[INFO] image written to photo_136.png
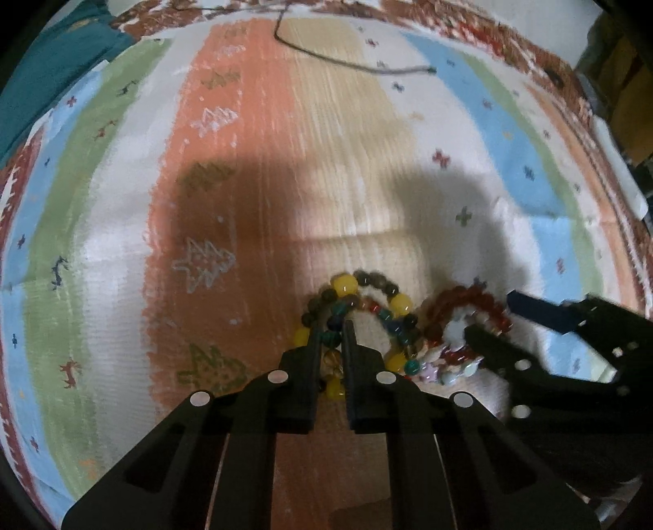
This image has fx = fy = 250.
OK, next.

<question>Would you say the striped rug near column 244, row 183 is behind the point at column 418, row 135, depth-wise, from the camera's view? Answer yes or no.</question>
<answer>No.</answer>
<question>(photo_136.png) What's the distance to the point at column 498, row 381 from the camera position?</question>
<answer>Approx. 14.9 cm.</answer>
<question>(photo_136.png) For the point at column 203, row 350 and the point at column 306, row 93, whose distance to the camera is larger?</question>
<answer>The point at column 306, row 93.</answer>
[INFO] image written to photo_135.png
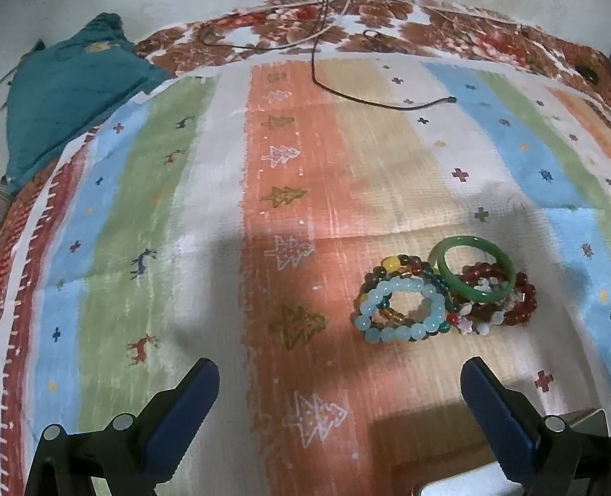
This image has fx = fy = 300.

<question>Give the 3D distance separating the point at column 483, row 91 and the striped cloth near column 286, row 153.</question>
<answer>Approx. 39.3 cm.</answer>
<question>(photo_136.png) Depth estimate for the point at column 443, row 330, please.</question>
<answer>Approx. 15.1 cm.</answer>
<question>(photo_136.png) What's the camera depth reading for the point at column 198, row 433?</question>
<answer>Approx. 4.6 cm.</answer>
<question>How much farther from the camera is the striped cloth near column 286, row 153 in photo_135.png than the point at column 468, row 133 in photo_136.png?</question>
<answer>11.3 cm.</answer>
